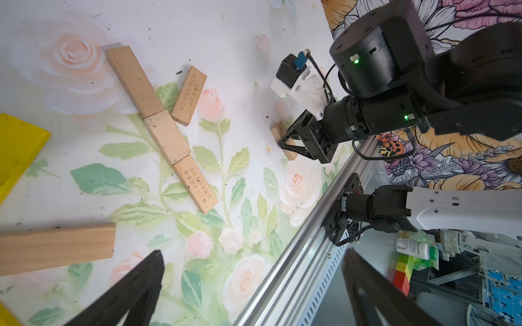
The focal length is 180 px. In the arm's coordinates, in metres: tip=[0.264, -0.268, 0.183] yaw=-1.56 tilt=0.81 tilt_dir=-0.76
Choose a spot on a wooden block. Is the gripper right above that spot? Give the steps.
Wooden block: at (55, 245)
Going straight down, the gripper lands at: (174, 208)
Error right in the image ≈ -0.102 m
Error up in the image ≈ -0.017 m
Image right, in the arm's axes = (cos(yaw), sin(yaw)) = (cos(-1.56), sin(-1.56)) = (0.011, -1.000)
Image up, in the arm's axes = (-sin(yaw), cos(yaw)) = (1.000, 0.011)
Move = error right * image right + error up * image up = -0.102 * (0.011, -1.000) + (-0.017) * (1.000, 0.011) = (-0.018, 0.102) m
Goal = tip + move = (0.264, -0.268) + (-0.018, 0.102) = (0.246, -0.166) m
Distance to move = sqrt((-0.018)^2 + 0.102^2) = 0.104 m
Lined up (within 0.02 m)? 0.104 >= 0.02, so no
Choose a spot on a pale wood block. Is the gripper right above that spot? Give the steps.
Pale wood block: at (122, 59)
Going straight down, the gripper lands at: (174, 208)
Error right in the image ≈ -0.061 m
Error up in the image ≈ 0.163 m
Image right, in the arm's axes = (cos(yaw), sin(yaw)) = (cos(-1.56), sin(-1.56)) = (0.011, -1.000)
Image up, in the arm's axes = (-sin(yaw), cos(yaw)) = (1.000, 0.011)
Move = error right * image right + error up * image up = -0.061 * (0.011, -1.000) + 0.163 * (1.000, 0.011) = (0.162, 0.063) m
Goal = tip + move = (0.264, -0.268) + (0.162, 0.063) = (0.426, -0.205) m
Distance to move = sqrt(0.162^2 + 0.063^2) = 0.174 m
Lined up (within 0.02 m)? 0.174 >= 0.02, so no
